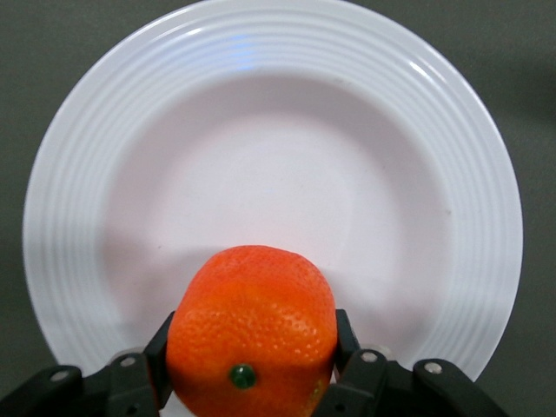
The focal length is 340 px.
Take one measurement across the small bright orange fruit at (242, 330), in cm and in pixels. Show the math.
Actual span ≈ 5.8 cm
Edge pixels: (169, 330), (336, 330)
Span in the image = 336 - 169 = 167 px
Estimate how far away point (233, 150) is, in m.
0.169
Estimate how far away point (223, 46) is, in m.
0.145
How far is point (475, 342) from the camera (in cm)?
15.8
